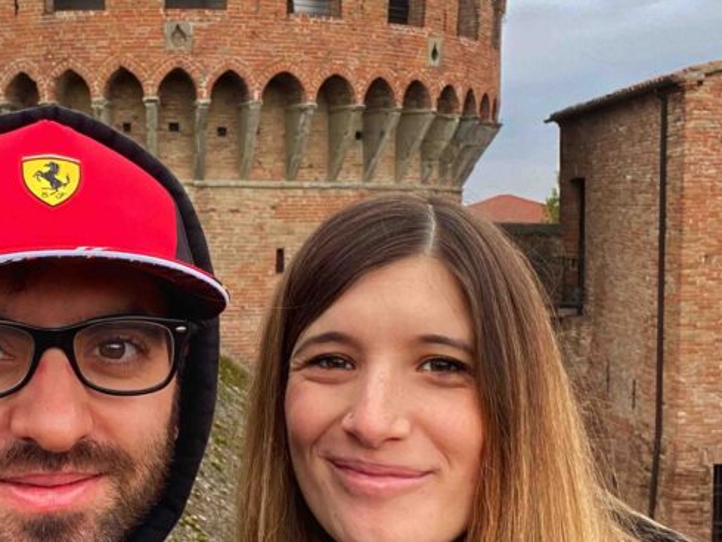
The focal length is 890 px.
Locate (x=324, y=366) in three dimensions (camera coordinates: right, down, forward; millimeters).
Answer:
(-89, 222, 2059)

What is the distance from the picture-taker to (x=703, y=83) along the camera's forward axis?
14613mm

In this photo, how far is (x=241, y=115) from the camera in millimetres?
14514

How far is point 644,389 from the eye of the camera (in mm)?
15795

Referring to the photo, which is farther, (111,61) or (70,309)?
(111,61)

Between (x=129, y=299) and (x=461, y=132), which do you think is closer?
(x=129, y=299)

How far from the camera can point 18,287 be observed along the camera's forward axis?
151cm

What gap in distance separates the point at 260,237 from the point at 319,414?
43.1ft

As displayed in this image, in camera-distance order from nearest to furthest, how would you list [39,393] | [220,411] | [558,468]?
1. [39,393]
2. [558,468]
3. [220,411]

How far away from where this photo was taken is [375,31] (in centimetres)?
1479

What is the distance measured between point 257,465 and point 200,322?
0.59m

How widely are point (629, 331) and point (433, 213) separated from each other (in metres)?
15.1

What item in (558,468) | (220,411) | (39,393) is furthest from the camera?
(220,411)

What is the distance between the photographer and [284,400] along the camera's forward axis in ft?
7.19

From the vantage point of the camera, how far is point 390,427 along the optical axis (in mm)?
1882

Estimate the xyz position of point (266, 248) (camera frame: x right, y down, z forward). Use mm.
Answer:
(-1624, -376, 15067)

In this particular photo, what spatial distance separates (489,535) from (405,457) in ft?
0.81

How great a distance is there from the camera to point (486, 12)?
17045mm

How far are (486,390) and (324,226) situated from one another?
53 centimetres

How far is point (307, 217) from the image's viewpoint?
50.2 feet

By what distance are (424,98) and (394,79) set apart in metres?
0.79

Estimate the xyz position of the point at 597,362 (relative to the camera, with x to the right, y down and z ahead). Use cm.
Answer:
(443, 178, 1800)

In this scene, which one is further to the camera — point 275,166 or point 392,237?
point 275,166
